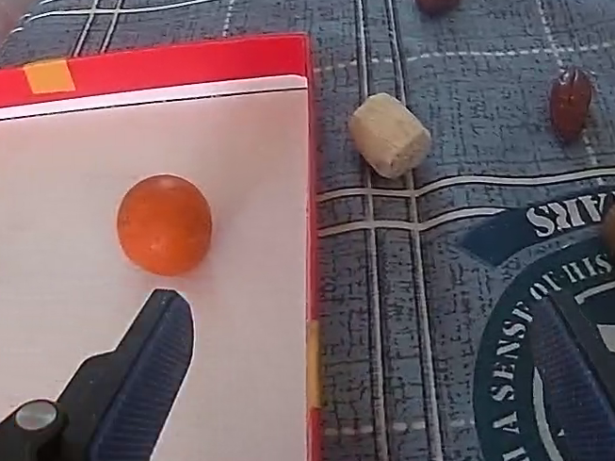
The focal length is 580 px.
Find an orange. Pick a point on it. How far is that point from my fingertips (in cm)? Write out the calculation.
Where the fingertips would meet: pixel (361, 297), depth ≈ 13.1 cm
Orange: pixel (161, 215), depth ≈ 17.5 cm
Ahead = object depth − fingertip depth = 17.5 − 13.1 = 4.4 cm
Right of the fingertips ≈ -6.3 cm
Down from the fingertips ≈ -1.3 cm
Straight-line distance = √(ahead² + right² + down²) = √(4.4² + (-6.3)² + (-1.3)²) = 7.8 cm
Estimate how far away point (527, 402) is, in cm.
15.5
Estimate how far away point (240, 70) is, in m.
0.243
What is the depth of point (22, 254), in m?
0.199
